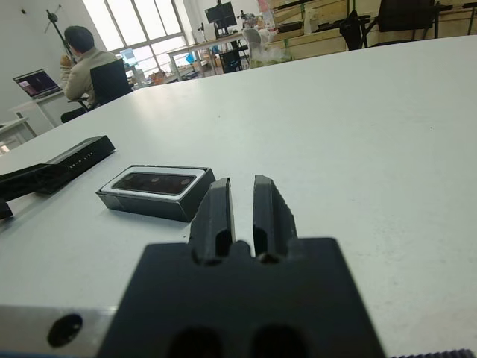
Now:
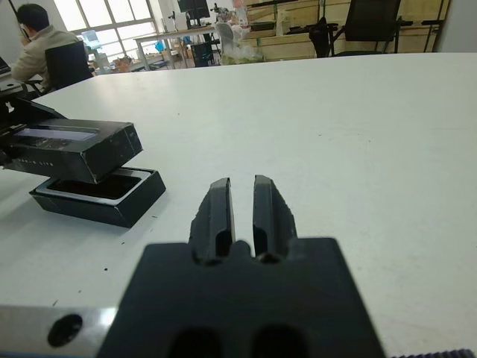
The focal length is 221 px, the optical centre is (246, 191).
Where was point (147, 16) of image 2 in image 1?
[178, 30]
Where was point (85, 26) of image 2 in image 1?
[123, 45]
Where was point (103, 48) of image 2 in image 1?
[139, 64]
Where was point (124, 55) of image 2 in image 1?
[159, 69]
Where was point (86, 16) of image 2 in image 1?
[123, 35]
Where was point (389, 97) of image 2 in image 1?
[444, 81]
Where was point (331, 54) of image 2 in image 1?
[363, 47]
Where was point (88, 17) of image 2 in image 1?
[125, 37]
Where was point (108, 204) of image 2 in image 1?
[170, 200]
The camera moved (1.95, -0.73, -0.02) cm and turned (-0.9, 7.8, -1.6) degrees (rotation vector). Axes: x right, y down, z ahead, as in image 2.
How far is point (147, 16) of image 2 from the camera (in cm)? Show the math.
Match in image 1: (178, 30)
Lens distortion: small
With the camera's turn undone = (178, 30) rotated by (0.9, -7.8, 1.6) degrees = (147, 14)
Disparity in y = 14 − 16 = -2 px, too small to triangulate
Estimated depth ≈ 405.4 cm
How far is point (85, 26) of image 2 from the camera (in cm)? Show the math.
Match in image 1: (123, 45)
Lens distortion: small
With the camera's turn undone = (123, 45) rotated by (0.9, -7.8, 1.6) degrees = (83, 22)
Disparity in y = 22 − 26 = -4 px, too small to triangulate
Estimated depth ≈ 330.6 cm
